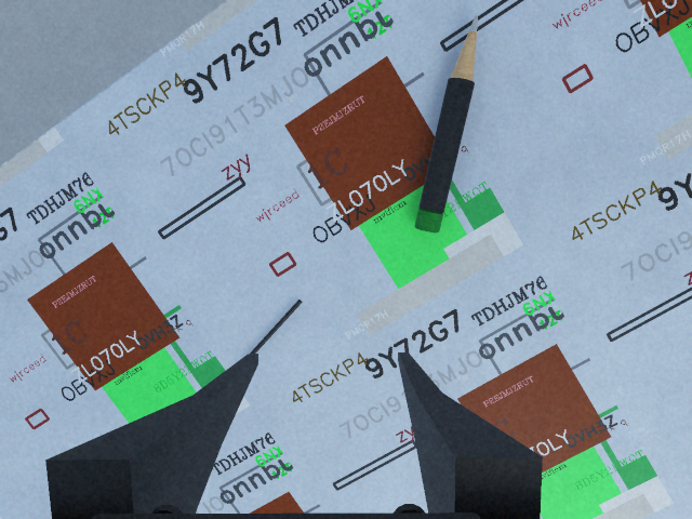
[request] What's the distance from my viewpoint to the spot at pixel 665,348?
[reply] 34.1 cm
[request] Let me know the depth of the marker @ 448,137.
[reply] 30.5 cm
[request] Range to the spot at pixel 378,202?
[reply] 33.2 cm
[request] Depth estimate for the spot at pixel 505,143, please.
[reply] 32.1 cm
